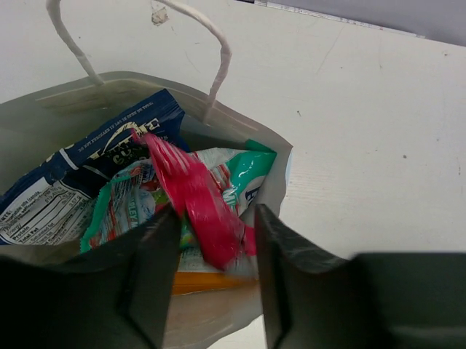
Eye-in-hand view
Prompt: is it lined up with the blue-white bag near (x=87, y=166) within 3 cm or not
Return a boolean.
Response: False

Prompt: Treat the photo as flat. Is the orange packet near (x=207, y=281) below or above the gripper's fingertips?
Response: The orange packet near (x=207, y=281) appears below the gripper's fingertips in the photo.

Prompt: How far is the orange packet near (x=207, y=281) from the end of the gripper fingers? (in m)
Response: Around 0.101 m, I'd say.

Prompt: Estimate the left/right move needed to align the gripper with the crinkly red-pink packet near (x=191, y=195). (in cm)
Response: About 1.3 cm left.

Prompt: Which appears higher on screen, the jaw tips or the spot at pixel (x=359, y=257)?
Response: In the picture, the jaw tips appear higher than the spot at pixel (x=359, y=257).

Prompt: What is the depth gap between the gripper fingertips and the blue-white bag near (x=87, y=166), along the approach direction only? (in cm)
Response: 2.5 cm.

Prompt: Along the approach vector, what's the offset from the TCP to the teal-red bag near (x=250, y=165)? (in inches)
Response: About 2.8 in along the axis.

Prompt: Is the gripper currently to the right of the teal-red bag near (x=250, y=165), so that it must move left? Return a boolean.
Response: False

